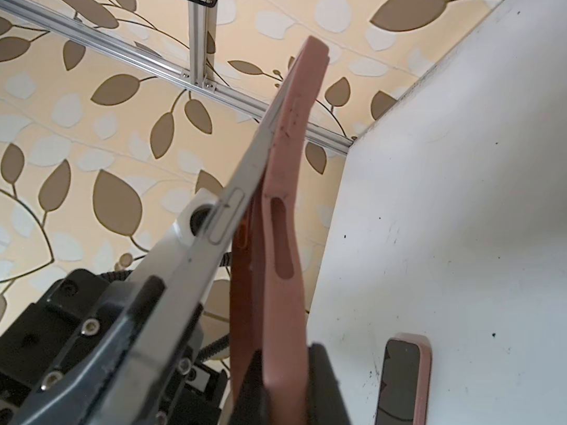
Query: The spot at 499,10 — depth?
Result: Maybe 41.6cm.
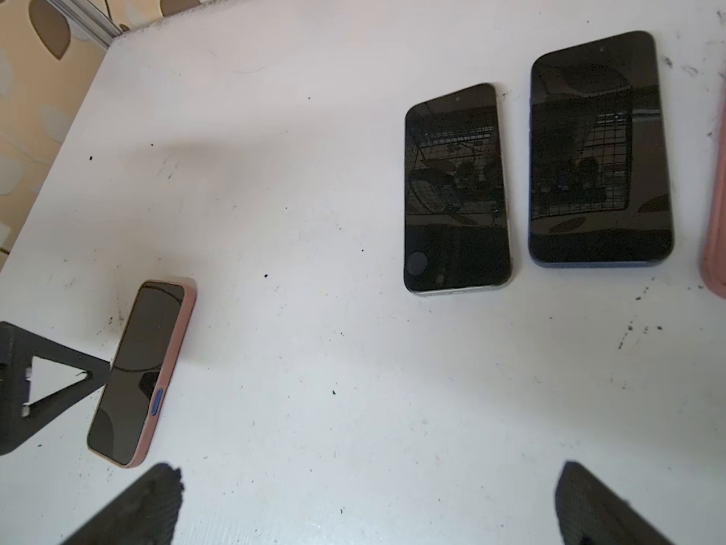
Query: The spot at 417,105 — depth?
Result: Maybe 30.1cm.
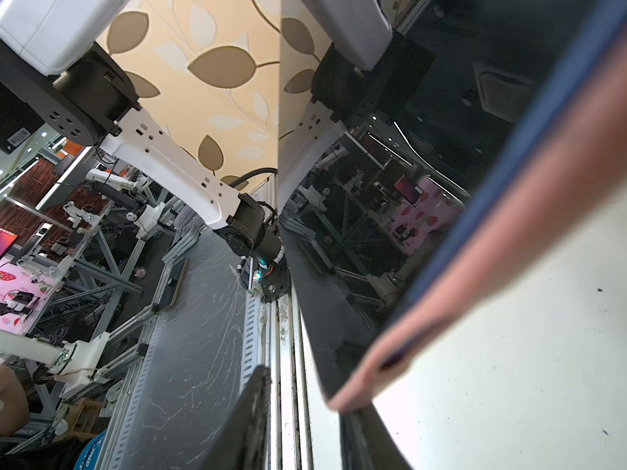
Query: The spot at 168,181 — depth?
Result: Maybe 36.6cm.
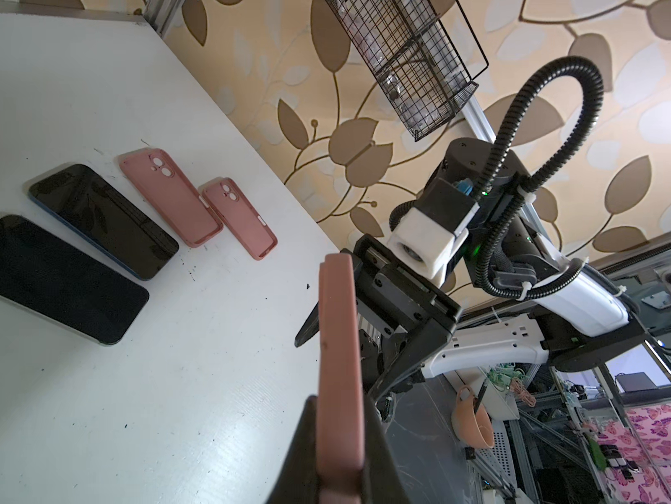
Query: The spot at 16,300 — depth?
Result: Maybe 26.4cm.
